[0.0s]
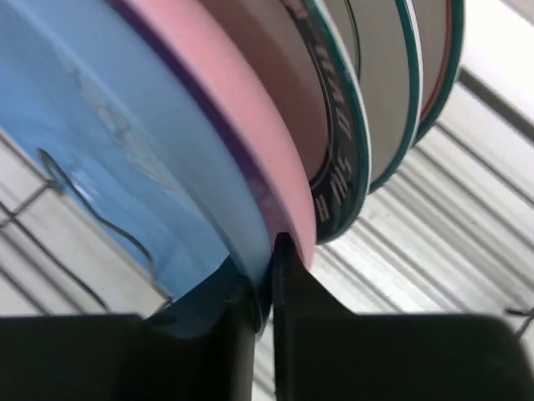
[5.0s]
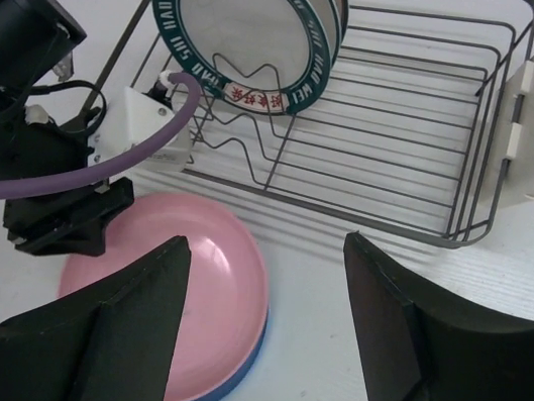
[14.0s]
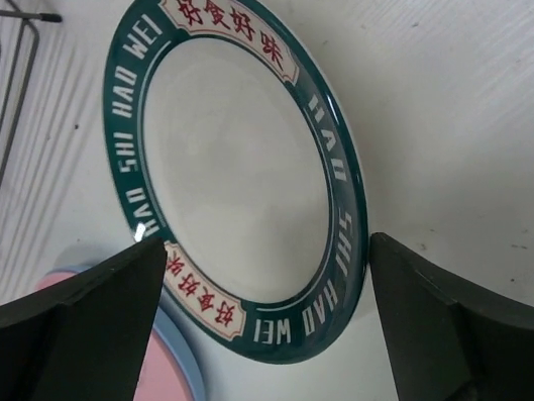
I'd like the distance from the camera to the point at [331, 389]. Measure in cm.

26.3 centimeters

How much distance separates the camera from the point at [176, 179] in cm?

25.8 centimeters

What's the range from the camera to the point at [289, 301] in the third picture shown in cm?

23.4 centimeters

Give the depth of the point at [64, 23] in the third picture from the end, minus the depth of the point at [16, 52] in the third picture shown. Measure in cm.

-22.1 centimeters

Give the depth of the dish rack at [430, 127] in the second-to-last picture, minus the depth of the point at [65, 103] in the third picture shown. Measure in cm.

14.0 centimeters

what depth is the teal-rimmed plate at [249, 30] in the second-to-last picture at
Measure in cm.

40.1 centimeters

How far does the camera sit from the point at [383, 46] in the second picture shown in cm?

48.7 centimeters

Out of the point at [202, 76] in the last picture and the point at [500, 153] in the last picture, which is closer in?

the point at [500, 153] in the last picture

